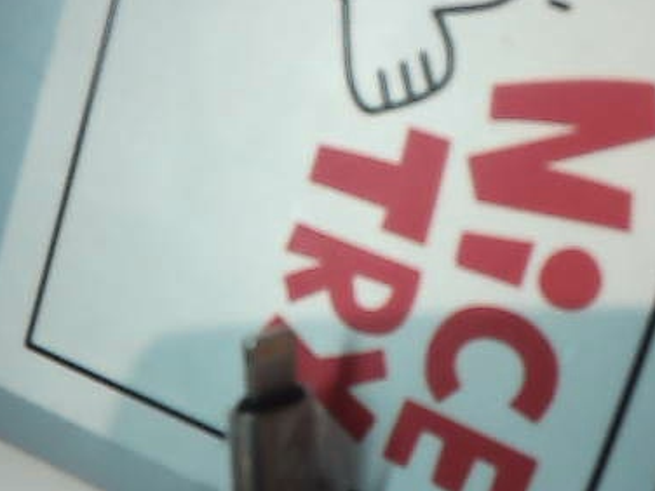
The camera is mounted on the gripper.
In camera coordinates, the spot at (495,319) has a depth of 8.5 cm.
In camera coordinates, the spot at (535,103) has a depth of 8.5 cm.
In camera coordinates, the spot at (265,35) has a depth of 9.9 cm.
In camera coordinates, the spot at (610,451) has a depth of 8.0 cm.
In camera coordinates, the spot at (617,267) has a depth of 8.1 cm.
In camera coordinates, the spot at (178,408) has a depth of 10.1 cm.
